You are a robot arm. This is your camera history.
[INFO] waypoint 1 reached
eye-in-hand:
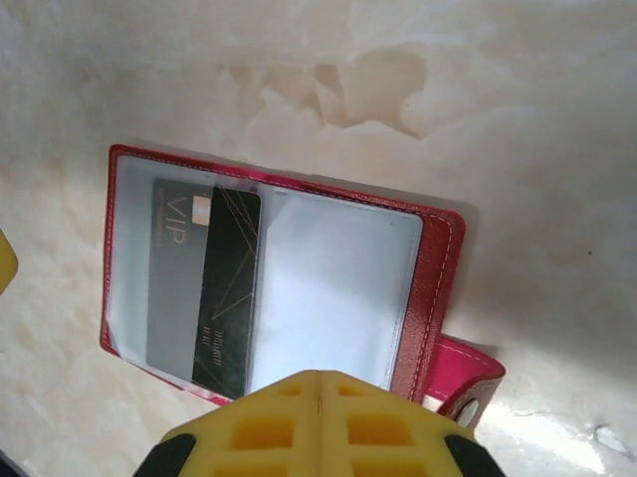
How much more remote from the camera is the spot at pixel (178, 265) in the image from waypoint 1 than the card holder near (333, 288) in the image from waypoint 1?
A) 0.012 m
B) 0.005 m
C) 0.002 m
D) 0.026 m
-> D
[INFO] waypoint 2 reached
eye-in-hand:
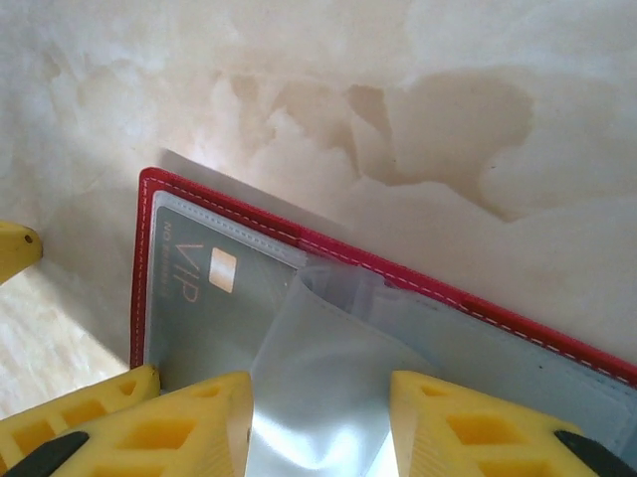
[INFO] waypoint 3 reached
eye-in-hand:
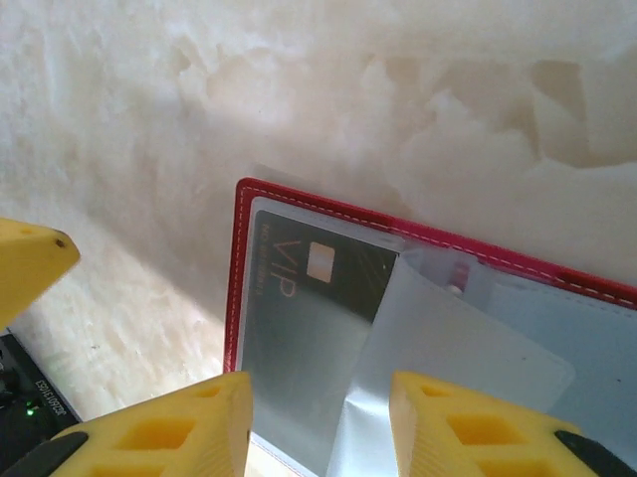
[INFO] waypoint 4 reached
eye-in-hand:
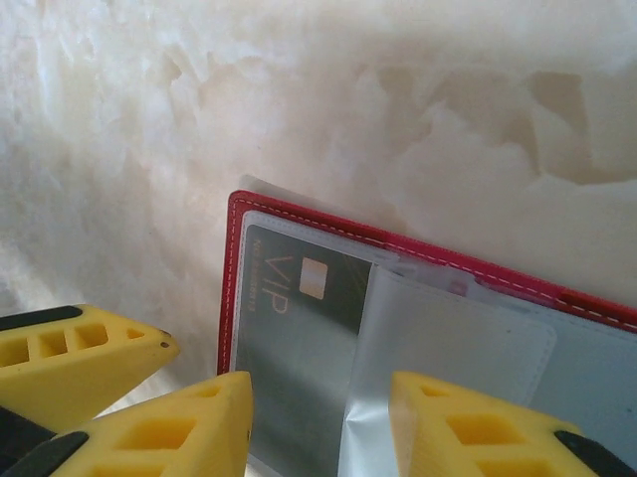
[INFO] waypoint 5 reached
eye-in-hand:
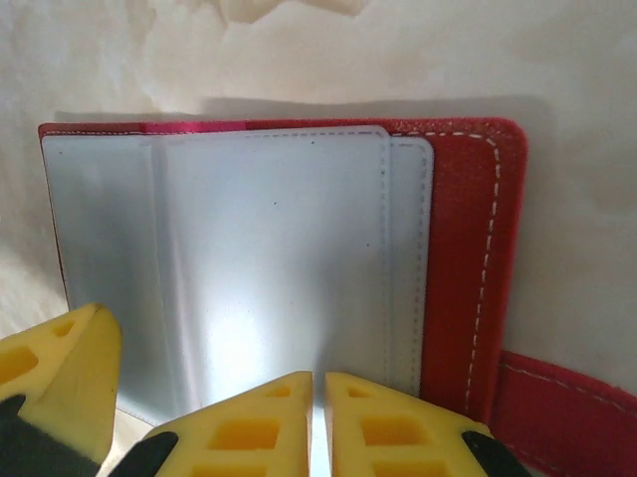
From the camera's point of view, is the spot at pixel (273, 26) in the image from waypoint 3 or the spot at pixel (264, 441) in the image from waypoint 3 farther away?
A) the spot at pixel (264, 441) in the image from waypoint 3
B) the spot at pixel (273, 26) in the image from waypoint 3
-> A
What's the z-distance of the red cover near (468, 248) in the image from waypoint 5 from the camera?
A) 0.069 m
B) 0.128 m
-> A
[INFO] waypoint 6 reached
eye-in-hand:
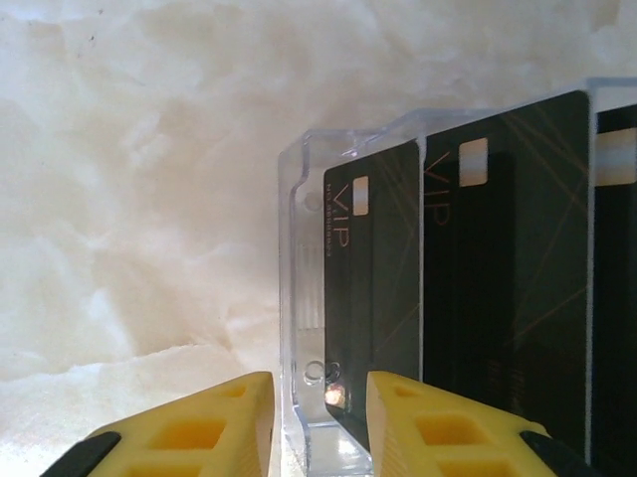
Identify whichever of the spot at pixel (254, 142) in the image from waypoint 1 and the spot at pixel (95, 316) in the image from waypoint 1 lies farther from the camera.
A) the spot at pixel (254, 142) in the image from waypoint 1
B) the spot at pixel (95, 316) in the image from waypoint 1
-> B
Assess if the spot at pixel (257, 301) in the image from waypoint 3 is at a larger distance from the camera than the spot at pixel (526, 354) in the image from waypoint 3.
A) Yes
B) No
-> A
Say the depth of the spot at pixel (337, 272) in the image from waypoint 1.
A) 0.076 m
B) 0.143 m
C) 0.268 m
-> B
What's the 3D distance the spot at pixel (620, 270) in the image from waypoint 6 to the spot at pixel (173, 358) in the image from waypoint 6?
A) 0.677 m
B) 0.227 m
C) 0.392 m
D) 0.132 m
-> D
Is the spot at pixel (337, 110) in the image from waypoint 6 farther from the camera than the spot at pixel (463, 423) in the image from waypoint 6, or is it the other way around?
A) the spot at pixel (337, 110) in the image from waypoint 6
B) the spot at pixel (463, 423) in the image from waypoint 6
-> A
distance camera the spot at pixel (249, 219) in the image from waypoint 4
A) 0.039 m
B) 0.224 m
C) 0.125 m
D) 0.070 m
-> C
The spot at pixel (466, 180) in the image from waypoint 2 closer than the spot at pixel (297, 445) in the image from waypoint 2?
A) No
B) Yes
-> B
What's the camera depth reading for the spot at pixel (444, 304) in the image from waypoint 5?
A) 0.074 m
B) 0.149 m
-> A
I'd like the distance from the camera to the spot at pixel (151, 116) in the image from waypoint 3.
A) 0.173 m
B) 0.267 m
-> A
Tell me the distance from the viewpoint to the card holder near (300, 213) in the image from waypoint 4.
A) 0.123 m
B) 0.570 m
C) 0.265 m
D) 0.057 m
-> A
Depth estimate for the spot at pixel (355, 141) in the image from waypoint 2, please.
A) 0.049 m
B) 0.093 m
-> B
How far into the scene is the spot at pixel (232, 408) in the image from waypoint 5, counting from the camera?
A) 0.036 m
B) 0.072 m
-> B
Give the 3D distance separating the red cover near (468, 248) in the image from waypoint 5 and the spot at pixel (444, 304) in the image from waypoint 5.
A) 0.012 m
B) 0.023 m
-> A
